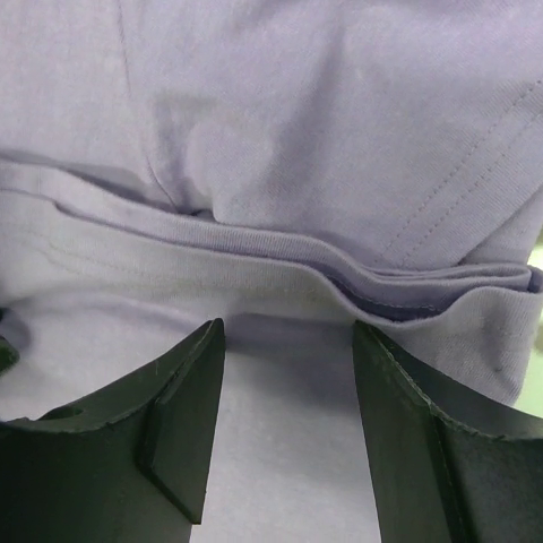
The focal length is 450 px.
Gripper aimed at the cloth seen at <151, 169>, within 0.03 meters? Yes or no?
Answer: No.
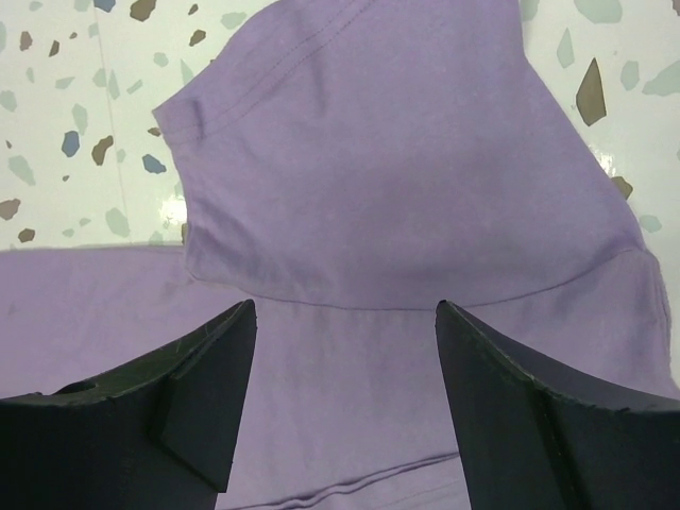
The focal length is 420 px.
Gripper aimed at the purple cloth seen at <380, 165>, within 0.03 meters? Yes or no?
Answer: Yes.
